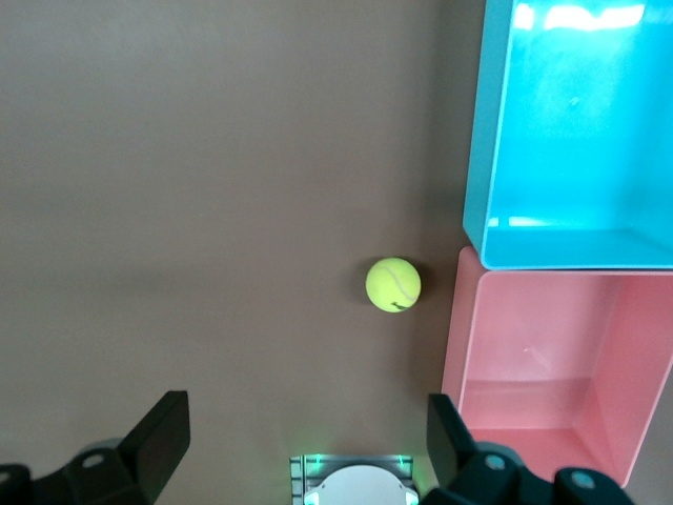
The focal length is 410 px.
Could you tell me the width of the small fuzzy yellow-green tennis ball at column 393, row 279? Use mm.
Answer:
65 mm
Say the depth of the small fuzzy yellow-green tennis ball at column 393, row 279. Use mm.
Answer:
484 mm
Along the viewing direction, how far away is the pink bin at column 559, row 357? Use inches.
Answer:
22.8 in
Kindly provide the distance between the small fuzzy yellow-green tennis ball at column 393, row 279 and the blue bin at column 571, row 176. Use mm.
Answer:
248 mm
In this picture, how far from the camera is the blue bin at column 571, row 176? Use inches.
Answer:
19.1 in
